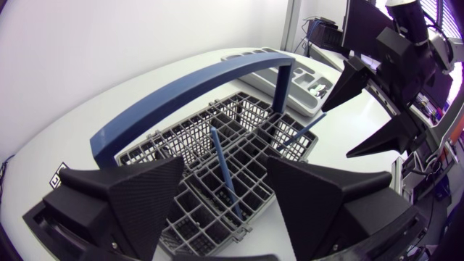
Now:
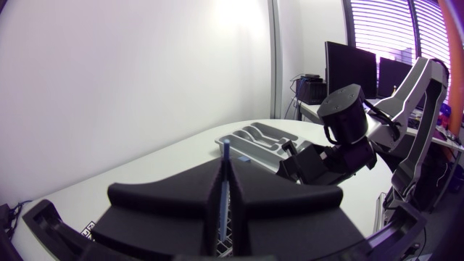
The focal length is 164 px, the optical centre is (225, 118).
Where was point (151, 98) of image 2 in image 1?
[149, 9]
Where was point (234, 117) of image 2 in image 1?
[240, 43]
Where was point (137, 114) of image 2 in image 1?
[130, 28]
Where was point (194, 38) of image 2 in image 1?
out of view
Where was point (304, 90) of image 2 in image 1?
[317, 33]
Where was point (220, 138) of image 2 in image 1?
[228, 57]
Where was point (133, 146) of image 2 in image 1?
[123, 66]
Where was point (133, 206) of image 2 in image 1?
on the gripper
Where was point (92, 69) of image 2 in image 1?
out of view
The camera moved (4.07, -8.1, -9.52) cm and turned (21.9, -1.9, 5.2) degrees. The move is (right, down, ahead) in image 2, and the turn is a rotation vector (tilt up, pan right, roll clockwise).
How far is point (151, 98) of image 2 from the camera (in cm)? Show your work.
In image 1: (149, 9)
Lens distortion: too large to triangulate
Depth by eye ≈ 67.4 cm
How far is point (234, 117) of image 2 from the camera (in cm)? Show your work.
In image 1: (240, 43)
Lens distortion: too large to triangulate
Depth by eye ≈ 110.8 cm
